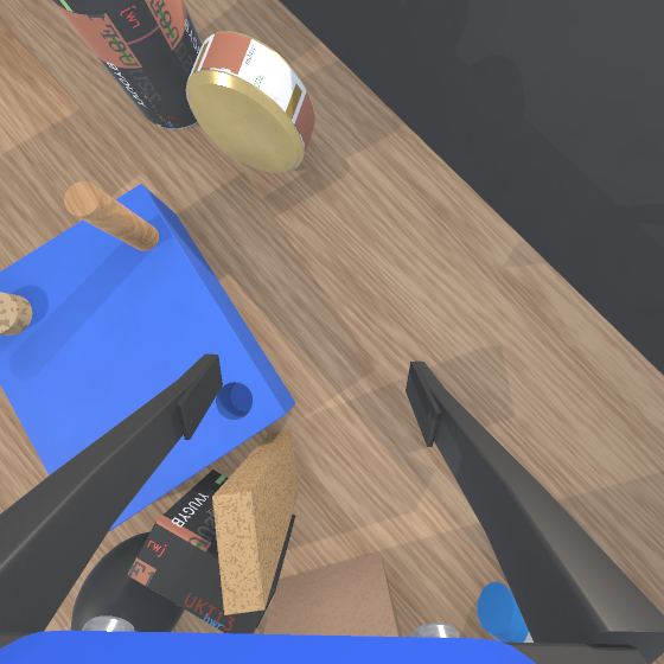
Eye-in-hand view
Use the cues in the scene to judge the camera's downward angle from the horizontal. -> ~85 degrees
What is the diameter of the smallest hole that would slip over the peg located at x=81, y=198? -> ~0.02 metres
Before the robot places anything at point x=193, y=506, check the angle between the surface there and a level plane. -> ~90 degrees
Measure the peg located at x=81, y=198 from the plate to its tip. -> ~0.05 metres
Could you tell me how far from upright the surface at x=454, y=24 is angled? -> ~0 degrees
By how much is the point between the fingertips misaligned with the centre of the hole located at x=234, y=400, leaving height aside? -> ~0.06 metres
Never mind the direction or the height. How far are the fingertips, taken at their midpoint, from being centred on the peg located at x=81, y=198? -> ~0.15 metres
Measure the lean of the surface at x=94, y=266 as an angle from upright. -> ~90 degrees
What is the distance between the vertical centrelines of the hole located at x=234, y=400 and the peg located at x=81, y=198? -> ~0.13 metres
